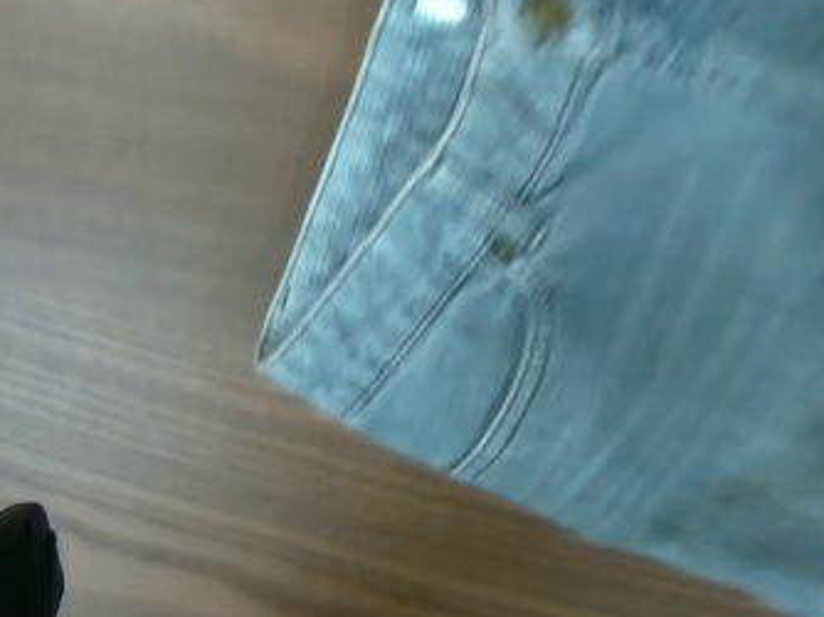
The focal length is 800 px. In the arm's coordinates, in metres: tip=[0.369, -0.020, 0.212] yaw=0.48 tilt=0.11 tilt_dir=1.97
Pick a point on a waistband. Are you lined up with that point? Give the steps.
Waistband: pixel (467, 85)
Going straight down, the gripper lands at: (443, 145)
Offset right in the image ≈ 0.008 m
Offset up in the image ≈ 0.023 m
Image right, in the arm's axes = (cos(yaw), sin(yaw)) = (cos(0.48), sin(0.48)) = (0.887, 0.462)
Image up, in the arm's axes = (-sin(yaw), cos(yaw)) = (-0.462, 0.887)
Move = offset right × image right + offset up × image up = 0.008 × (0.887, 0.462) + 0.023 × (-0.462, 0.887) = (-0.004, 0.024) m
Target = tip + move = (0.369, -0.020) + (-0.004, 0.024) = (0.365, 0.004) m
Distance to move = √((-0.004)² + 0.024²) = 0.024 m
Lined up (within 0.02 m)? 0.024 ≥ 0.02, so no
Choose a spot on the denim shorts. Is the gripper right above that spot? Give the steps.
Denim shorts: pixel (721, 285)
Going straight down, the gripper lands at: (443, 145)
Offset right in the image ≈ 0.114 m
Offset up in the image ≈ -0.057 m
Image right, in the arm's axes = (cos(yaw), sin(yaw)) = (cos(0.48), sin(0.48)) = (0.887, 0.462)
Image up, in the arm's axes = (-sin(yaw), cos(yaw)) = (-0.462, 0.887)
Move = offset right × image right + offset up × image up = 0.114 × (0.887, 0.462) + (-0.057) × (-0.462, 0.887) = (0.127, 0.002) m
Target = tip + move = (0.369, -0.020) + (0.127, 0.002) = (0.496, -0.018) m
Distance to move = √(0.127² + 0.002²) = 0.127 m
Lined up (within 0.02 m)? 0.127 ≥ 0.02, so no
